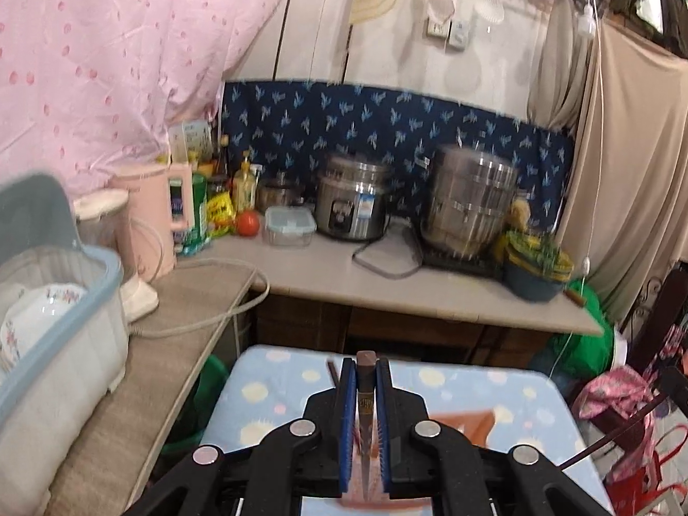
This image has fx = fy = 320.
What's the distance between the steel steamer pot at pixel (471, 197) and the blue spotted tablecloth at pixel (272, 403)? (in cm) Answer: 73.8
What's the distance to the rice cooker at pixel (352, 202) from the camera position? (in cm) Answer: 94.4
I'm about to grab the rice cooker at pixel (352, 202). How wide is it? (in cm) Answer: 22.9
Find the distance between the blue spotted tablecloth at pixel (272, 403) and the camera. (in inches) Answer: 19.3
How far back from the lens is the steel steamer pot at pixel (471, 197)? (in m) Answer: 0.853
